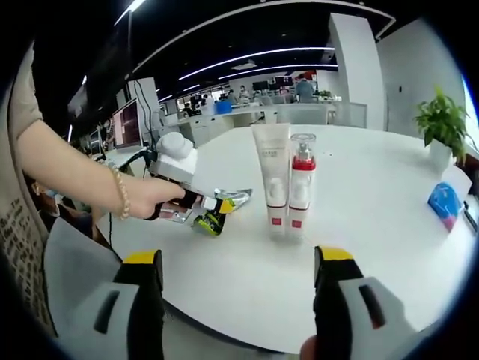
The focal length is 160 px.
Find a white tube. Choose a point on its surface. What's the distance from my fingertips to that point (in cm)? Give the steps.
Where the fingertips would meet: at (251, 243), depth ~ 12.8 cm
White tube: at (272, 138), depth ~ 23.0 cm
Ahead = object depth - fingertip depth = 23.0 - 12.8 = 10.2 cm
Right of the fingertips ~ 4.0 cm
Down from the fingertips ~ -11.8 cm
Straight-line distance = sqrt(ahead**2 + right**2 + down**2) = sqrt(10.2**2 + 4.0**2 + (-11.8)**2) = 16.1 cm
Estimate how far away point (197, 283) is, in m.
0.208
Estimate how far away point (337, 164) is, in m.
0.450
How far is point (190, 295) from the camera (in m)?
0.188
